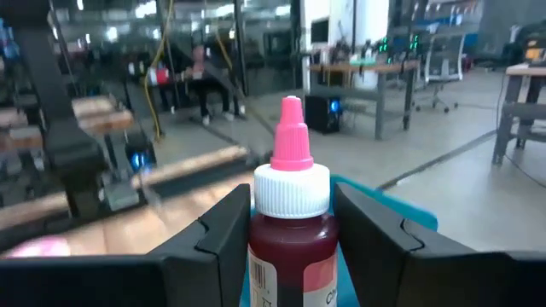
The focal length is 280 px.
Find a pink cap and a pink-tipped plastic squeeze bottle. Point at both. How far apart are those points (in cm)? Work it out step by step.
Pink cap: at (291, 159), depth ≈ 9.3 cm
Pink-tipped plastic squeeze bottle: at (293, 257), depth ≈ 8.7 cm
Gap in the image plane ≈ 3.1 cm
Depth gap = 9.3 - 8.7 = 0.6 cm
Total distance = √(gap in the image plane² + depth gap²) = √(3.1² + 0.6²) = 3.2 cm
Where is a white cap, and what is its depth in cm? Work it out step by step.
Pixel: (291, 192)
Edges: (254, 191), (329, 191)
Apparent span = 329 - 254 = 75 px
Physical span ≈ 2.5 cm
Distance from the camera = focal length · physical span / apparent span = 280 · 2.5 / 75 = 9.3 cm
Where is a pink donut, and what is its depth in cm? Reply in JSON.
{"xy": [48, 246], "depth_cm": 39.8}
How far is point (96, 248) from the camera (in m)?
0.432
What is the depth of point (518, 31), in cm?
439.2
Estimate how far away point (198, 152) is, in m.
3.320
